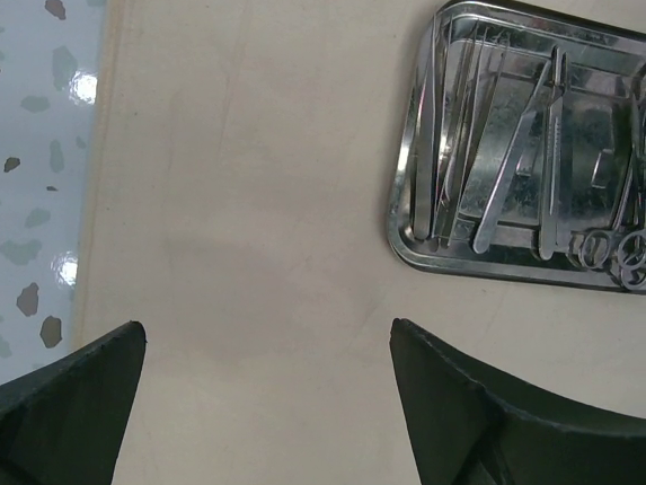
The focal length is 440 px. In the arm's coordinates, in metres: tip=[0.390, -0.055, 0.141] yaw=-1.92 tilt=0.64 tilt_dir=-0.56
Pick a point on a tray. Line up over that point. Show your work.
Tray: pixel (607, 56)
Going straight down, the gripper lands at: (245, 248)
Error right in the picture: about 0.232 m
Error up in the picture: about 0.120 m
Picture right, in the arm's axes = (cos(yaw), sin(yaw)) = (cos(-1.92), sin(-1.92)) = (-0.342, -0.940)
Picture up, in the arm's axes = (-sin(yaw), cos(yaw)) = (0.940, -0.342)
Move = error right * picture right + error up * picture up = 0.232 * (-0.342, -0.940) + 0.120 * (0.940, -0.342) = (0.033, -0.259) m
New position = tip + move = (0.390, -0.055) + (0.033, -0.259) = (0.423, -0.314) m
Length of the move = sqrt(0.033^2 + (-0.259)^2) = 0.261 m
Lined up to begin with (within 0.02 m)? 0.261 >= 0.02, so no
